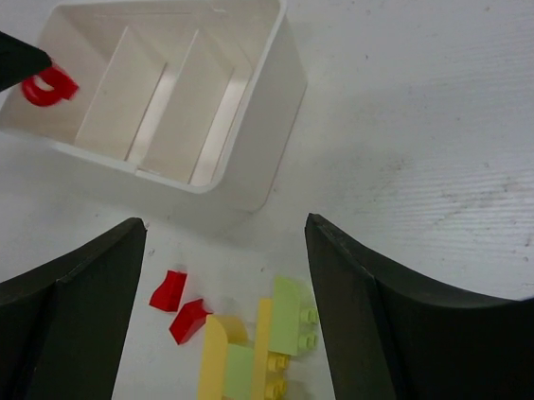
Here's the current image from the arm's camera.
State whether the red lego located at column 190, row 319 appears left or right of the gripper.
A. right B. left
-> B
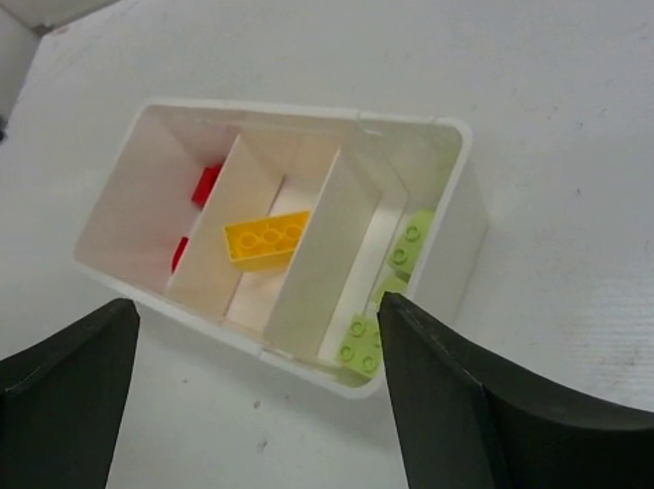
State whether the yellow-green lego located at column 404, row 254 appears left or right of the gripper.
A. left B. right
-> B
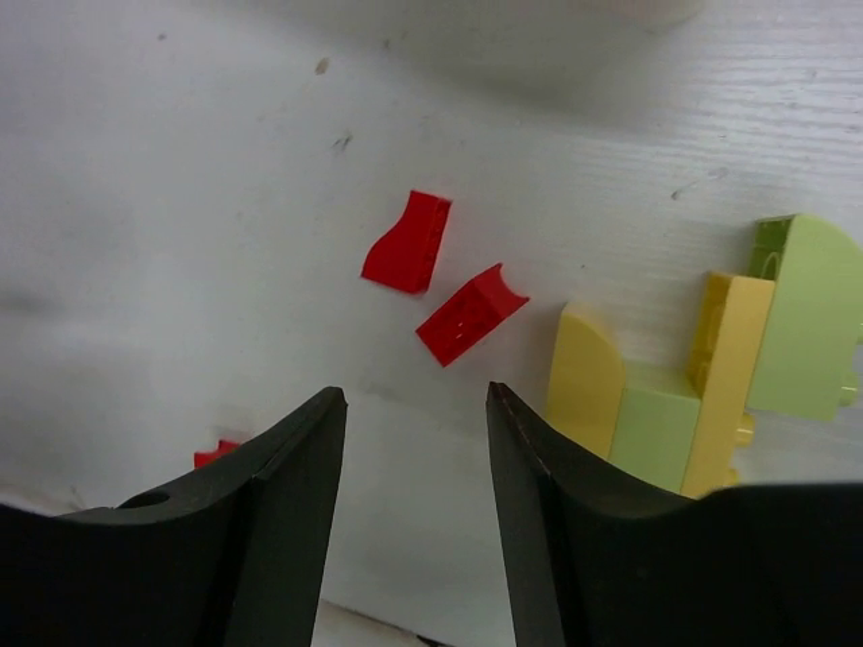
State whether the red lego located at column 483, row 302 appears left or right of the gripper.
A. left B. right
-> B
